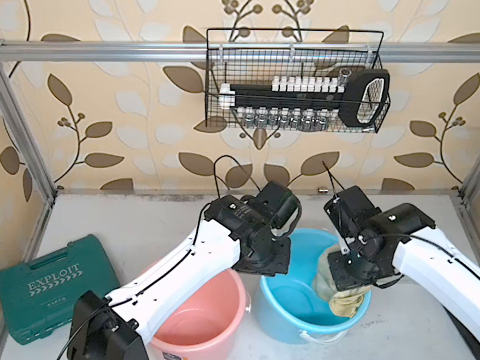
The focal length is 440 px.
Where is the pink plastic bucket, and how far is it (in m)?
(199, 339), 0.762 m
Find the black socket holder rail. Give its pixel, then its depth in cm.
(362, 95), 85.0 cm
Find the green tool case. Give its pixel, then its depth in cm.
(37, 297), 96.1 cm
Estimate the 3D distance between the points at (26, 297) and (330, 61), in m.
0.832
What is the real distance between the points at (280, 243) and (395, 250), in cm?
22.4
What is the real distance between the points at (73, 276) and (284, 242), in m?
0.513
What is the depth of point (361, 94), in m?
0.846
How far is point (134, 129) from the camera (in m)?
1.102
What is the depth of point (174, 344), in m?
0.754
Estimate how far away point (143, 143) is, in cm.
113.8
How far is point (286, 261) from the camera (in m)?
0.749
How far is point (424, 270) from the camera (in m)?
0.552
